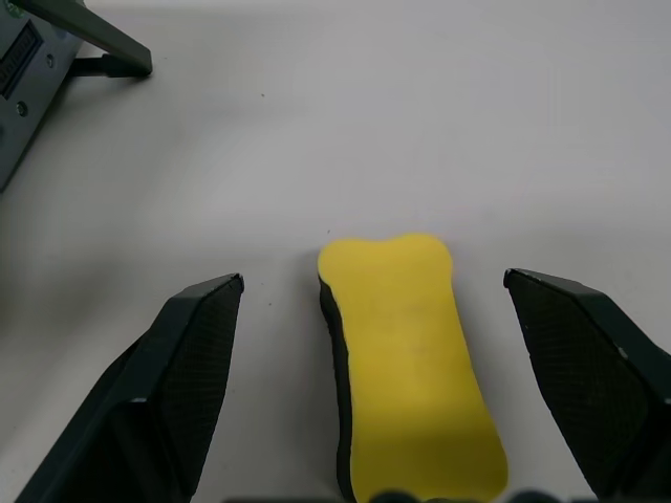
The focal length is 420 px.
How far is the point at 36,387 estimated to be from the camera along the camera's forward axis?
0.359 feet

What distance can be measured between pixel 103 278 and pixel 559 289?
0.408ft

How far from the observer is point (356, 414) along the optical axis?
90mm

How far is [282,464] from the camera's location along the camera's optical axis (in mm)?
101

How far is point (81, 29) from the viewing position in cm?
12.9

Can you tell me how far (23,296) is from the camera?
0.122 metres

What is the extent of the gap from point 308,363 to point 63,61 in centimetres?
16.3

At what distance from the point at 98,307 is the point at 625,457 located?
129 mm

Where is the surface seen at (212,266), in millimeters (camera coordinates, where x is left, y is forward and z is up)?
(37, 131, -5)

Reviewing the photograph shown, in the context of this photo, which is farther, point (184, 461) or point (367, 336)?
point (367, 336)

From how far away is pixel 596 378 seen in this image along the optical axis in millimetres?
69

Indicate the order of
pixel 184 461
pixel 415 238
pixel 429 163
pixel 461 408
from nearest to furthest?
1. pixel 184 461
2. pixel 461 408
3. pixel 415 238
4. pixel 429 163

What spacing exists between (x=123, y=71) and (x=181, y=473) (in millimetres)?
181

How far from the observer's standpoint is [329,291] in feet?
0.360

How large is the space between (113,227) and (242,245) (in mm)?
45

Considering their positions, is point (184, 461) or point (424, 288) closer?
point (184, 461)

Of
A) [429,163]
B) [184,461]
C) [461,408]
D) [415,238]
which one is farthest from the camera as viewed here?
[429,163]

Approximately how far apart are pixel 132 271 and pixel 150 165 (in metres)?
0.049

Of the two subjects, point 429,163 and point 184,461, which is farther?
point 429,163

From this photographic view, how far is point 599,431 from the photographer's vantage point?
0.225 ft

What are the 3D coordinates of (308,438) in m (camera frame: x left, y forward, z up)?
(0.006, 0.105, -0.048)

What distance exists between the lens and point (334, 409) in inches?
4.30

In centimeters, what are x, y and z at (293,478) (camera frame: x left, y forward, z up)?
(0.9, 10.0, -5.5)
